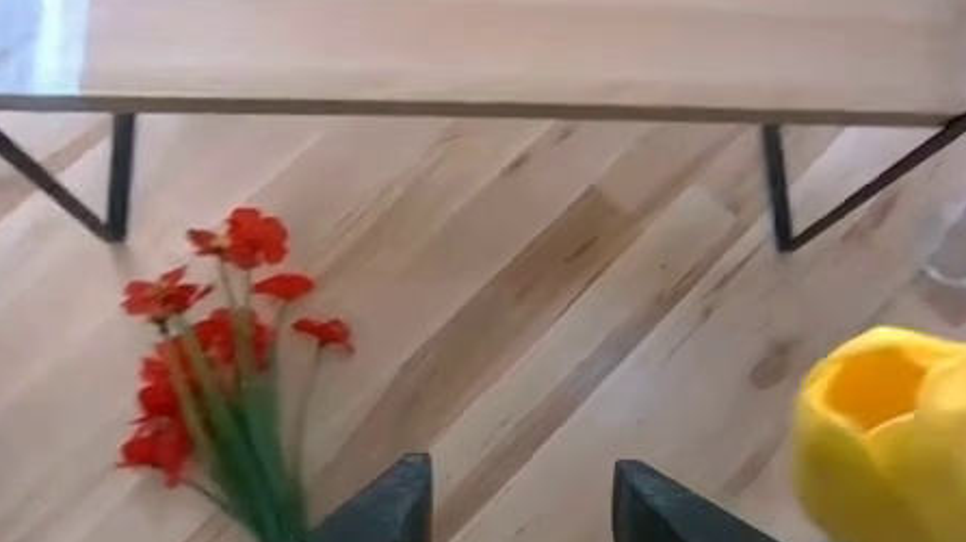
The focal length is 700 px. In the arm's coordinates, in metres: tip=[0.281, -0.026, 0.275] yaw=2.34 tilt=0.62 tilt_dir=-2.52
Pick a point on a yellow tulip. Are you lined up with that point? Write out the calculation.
Yellow tulip: at (919, 456)
Going straight down, the gripper lands at: (437, 540)
Error right in the image ≈ 0.048 m
Error up in the image ≈ 0.004 m
Image right, in the arm's axes = (cos(yaw), sin(yaw)) = (cos(2.34), sin(2.34)) = (-0.696, 0.718)
Image up, in the arm's axes = (-sin(yaw), cos(yaw)) = (-0.718, -0.696)
Move = error right · image right + error up · image up = 0.048 · (-0.696, 0.718) + 0.004 · (-0.718, -0.696) = (-0.036, 0.032) m
Goal = tip + move = (0.281, -0.026) + (-0.036, 0.032) = (0.245, 0.006) m
Length of the move = √((-0.036)² + 0.032²) = 0.048 m
Lined up (within 0.02 m)? 0.048 ≥ 0.02, so no
